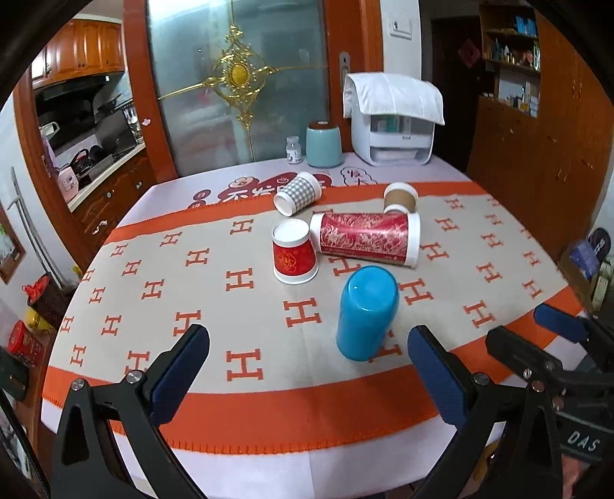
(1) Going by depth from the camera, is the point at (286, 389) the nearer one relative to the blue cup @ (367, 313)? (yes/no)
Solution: No
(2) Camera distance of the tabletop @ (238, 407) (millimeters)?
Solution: That's 227 millimeters.
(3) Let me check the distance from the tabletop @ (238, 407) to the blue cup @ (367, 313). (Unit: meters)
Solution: About 0.182 meters apart.
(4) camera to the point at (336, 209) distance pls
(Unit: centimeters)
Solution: Maybe 50.5 centimeters.
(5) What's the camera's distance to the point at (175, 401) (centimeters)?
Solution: Looks like 7.1 centimeters.
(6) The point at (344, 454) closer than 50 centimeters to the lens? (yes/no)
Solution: Yes
